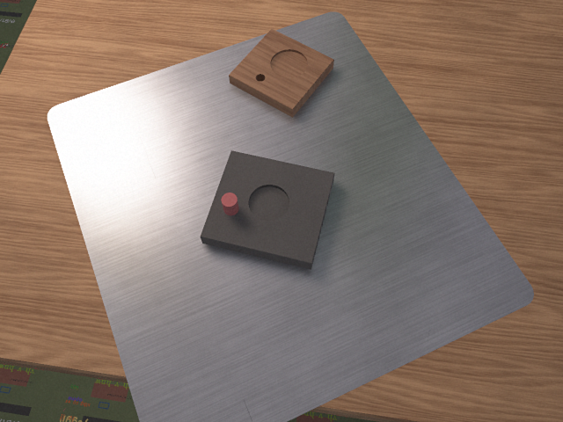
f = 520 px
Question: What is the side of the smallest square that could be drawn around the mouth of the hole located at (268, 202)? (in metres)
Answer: ~0.040 m

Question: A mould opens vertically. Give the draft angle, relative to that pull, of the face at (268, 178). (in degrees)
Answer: ~90°

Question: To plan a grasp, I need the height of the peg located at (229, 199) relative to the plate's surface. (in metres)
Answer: ~0.019 m

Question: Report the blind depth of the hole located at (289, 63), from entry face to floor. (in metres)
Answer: ~0.003 m

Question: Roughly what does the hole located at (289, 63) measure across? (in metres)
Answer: ~0.042 m

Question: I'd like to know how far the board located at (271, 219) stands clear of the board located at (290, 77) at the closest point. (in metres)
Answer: ~0.067 m

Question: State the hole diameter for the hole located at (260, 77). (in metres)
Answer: ~0.011 m

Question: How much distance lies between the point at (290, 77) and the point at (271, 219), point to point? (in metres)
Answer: ~0.175 m

